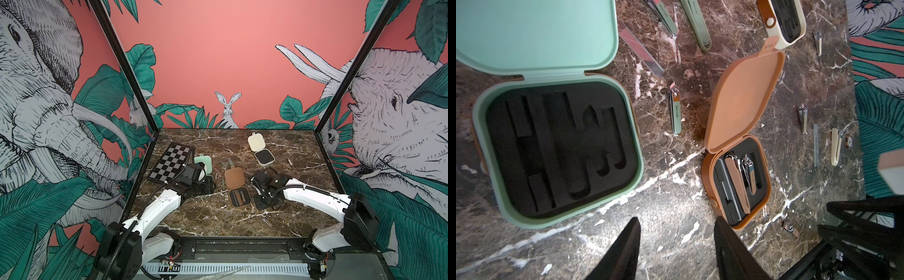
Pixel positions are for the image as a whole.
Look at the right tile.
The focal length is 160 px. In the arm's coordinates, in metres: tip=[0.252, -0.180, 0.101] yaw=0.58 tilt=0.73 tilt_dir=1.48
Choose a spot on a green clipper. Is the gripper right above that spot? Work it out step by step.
Green clipper: at (675, 111)
Going straight down, the gripper lands at: (637, 191)
Gap right in the picture: about 0.042 m
Gap up in the picture: about 0.086 m
Picture right, in the arm's axes = (cos(yaw), sin(yaw)) = (cos(0.58), sin(0.58)) = (0.836, 0.548)
Picture up, in the arm's axes = (-sin(yaw), cos(yaw)) = (-0.548, 0.836)
Move = gap right * picture right + gap up * picture up = 0.042 * (0.836, 0.548) + 0.086 * (-0.548, 0.836) = (-0.012, 0.095) m
Goal = tip + move = (0.252, -0.180) + (-0.012, 0.095) = (0.240, -0.085) m
Length of the move = sqrt((-0.012)^2 + 0.095^2) = 0.096 m
Lined up (within 0.02 m)? 0.096 >= 0.02, so no
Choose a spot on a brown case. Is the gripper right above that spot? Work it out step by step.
Brown case: at (742, 96)
Going straight down, the gripper lands at: (637, 191)
Gap right in the picture: about 0.102 m
Gap up in the picture: about 0.098 m
Picture right, in the arm's axes = (cos(yaw), sin(yaw)) = (cos(0.58), sin(0.58)) = (0.836, 0.548)
Picture up, in the arm's axes = (-sin(yaw), cos(yaw)) = (-0.548, 0.836)
Move = gap right * picture right + gap up * picture up = 0.102 * (0.836, 0.548) + 0.098 * (-0.548, 0.836) = (0.032, 0.138) m
Goal = tip + move = (0.252, -0.180) + (0.032, 0.138) = (0.284, -0.042) m
Length of the move = sqrt(0.032^2 + 0.138^2) = 0.142 m
Lined up (within 0.02 m)? 0.142 >= 0.02, so no
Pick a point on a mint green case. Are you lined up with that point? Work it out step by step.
Mint green case: at (533, 34)
Going straight down, the gripper lands at: (637, 191)
Gap right in the picture: about -0.085 m
Gap up in the picture: about 0.122 m
Picture right, in the arm's axes = (cos(yaw), sin(yaw)) = (cos(0.58), sin(0.58)) = (0.836, 0.548)
Picture up, in the arm's axes = (-sin(yaw), cos(yaw)) = (-0.548, 0.836)
Move = gap right * picture right + gap up * picture up = -0.085 * (0.836, 0.548) + 0.122 * (-0.548, 0.836) = (-0.138, 0.055) m
Goal = tip + move = (0.252, -0.180) + (-0.138, 0.055) = (0.114, -0.125) m
Length of the move = sqrt((-0.138)^2 + 0.055^2) = 0.149 m
Lined up (within 0.02 m)? 0.149 >= 0.02, so no
